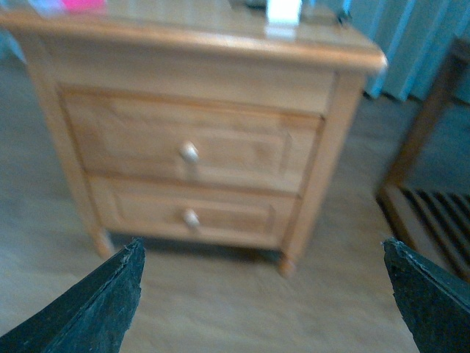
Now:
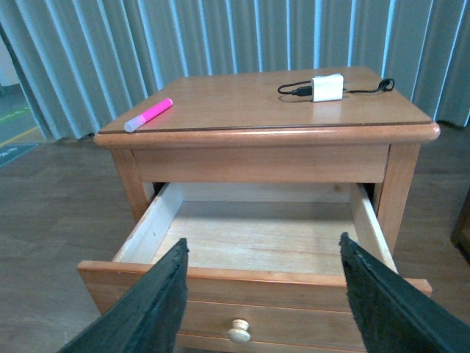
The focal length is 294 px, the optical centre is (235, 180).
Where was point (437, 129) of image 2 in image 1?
[384, 60]
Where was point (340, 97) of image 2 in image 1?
[294, 17]
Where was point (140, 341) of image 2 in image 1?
on the gripper
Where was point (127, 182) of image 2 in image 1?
[39, 83]
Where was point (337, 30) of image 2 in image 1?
out of view
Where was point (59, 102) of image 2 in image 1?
out of view
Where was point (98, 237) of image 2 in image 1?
[14, 167]
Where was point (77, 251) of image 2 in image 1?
out of view
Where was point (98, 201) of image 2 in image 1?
[15, 129]
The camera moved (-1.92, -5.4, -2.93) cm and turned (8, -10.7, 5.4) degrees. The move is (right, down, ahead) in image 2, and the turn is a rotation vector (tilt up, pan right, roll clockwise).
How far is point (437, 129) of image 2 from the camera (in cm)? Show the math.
Same point in image 1: (384, 60)
Lens distortion: small
With the camera's turn undone = (384, 60) rotated by (-8, 10.7, -5.4) degrees = (439, 78)
Disparity in y = 78 - 129 = -51 px
Pixels from centre = 78 - 180 = -102 px
Depth = (focal length · move down - pixels from centre · move ahead) / disparity = (294 · (-5.4) - (-102) · (-2.93)) / (-51) = (-1587.6 - 298.86) / (-51) = -1886.46 / (-51) = 37.0 cm
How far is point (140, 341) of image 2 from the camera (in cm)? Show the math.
Same point in image 1: it moves with the camera, so can't triangulate
Depth ≈ 6.1 cm
